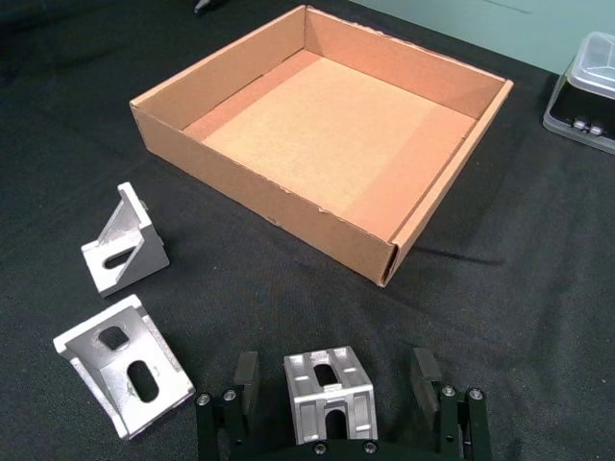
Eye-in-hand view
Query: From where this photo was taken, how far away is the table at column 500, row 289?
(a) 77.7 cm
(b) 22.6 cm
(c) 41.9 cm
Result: b
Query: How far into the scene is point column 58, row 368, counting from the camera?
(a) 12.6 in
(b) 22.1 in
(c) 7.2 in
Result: c
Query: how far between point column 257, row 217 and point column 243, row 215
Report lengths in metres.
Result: 0.009 m.
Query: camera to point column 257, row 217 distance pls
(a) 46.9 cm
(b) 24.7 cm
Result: b
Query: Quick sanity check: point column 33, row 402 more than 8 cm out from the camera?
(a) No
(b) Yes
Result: b
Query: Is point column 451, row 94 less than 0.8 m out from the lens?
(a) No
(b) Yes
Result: b
